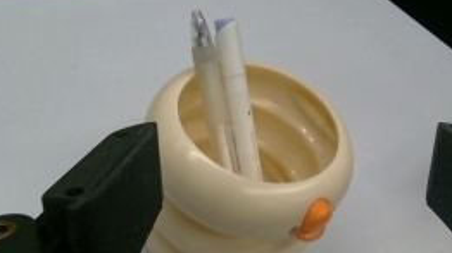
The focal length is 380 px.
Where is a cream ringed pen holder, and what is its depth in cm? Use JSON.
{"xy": [237, 224], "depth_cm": 15.2}
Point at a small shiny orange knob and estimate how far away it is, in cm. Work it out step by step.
Position in the image: (309, 233)
Endpoints: (306, 239), (326, 199)
Size in pixels = sqrt((326 - 306)^2 + (239 - 199)^2) = 45 px
Physical size: about 2.0 cm
Distance from the camera = focal length * physical size / size in pixels = 380 * 2.0 / 45 = 16.9 cm
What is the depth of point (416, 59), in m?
0.483
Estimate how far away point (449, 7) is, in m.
0.909
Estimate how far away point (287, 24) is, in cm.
43.9
